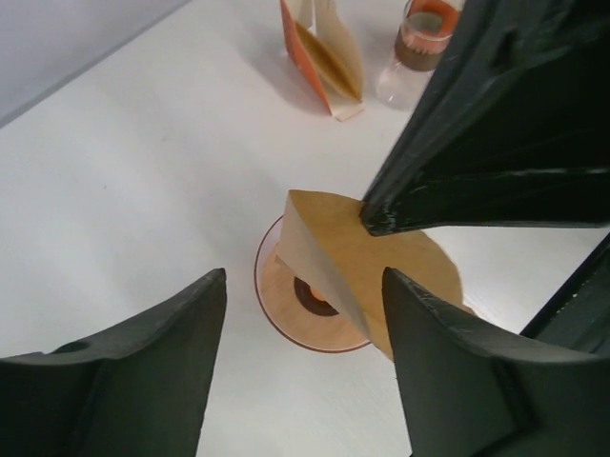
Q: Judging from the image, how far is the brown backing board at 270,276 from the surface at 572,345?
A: I'd need a view that shows the brown backing board, and this one doesn't.
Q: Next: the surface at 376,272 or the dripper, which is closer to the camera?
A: Of the surface at 376,272 and the dripper, nearest the camera position is the surface at 376,272.
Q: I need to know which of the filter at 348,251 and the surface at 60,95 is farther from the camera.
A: Of the filter at 348,251 and the surface at 60,95, the camera is farther from the surface at 60,95.
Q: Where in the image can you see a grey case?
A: I can't tell, because I don't see any grey case.
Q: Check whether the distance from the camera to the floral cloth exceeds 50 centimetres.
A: I can't tell, because I don't see any floral cloth.
